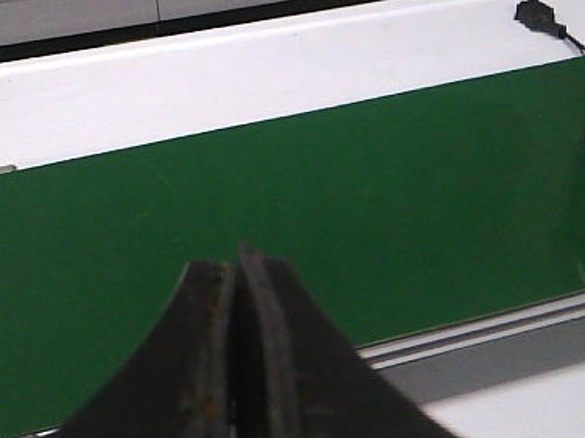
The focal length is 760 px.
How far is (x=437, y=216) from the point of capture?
38.7 centimetres

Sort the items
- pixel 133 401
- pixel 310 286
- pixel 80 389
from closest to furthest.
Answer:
pixel 133 401 → pixel 80 389 → pixel 310 286

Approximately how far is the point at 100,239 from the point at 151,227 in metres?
0.026

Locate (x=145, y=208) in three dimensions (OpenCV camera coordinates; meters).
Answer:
(-0.075, -0.005, 0.387)

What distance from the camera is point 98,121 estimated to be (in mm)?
522

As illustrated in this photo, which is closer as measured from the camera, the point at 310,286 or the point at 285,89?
the point at 310,286

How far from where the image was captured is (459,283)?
1.191 feet

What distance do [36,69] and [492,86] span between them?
1.077ft

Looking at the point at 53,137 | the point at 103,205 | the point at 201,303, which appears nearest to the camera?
the point at 201,303

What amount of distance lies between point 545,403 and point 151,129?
11.50 inches

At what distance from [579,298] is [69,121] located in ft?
1.120

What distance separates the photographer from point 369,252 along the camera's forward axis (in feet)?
1.224

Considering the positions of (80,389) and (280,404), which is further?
(80,389)

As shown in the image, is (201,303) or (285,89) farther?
(285,89)

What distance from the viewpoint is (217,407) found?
0.265ft

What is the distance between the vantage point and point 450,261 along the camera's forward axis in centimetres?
37.1

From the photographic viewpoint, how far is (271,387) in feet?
0.279

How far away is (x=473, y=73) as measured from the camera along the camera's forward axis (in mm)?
563

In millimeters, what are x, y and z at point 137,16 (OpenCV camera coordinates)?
(-119, -157, 572)

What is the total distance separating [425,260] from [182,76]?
26.4 cm

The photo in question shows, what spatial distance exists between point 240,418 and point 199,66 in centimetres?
47.8

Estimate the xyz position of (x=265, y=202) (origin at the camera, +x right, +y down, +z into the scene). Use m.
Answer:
(-0.014, -0.008, 0.391)

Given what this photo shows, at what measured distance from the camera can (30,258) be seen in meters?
0.366
